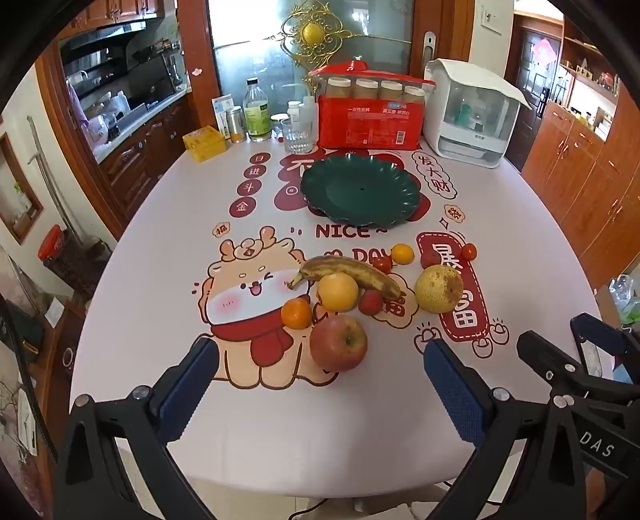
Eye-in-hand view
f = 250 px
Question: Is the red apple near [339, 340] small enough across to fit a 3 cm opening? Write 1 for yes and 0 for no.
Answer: 0

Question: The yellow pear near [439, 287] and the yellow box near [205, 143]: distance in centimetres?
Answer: 67.8

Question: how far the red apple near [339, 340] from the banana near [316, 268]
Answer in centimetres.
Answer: 11.8

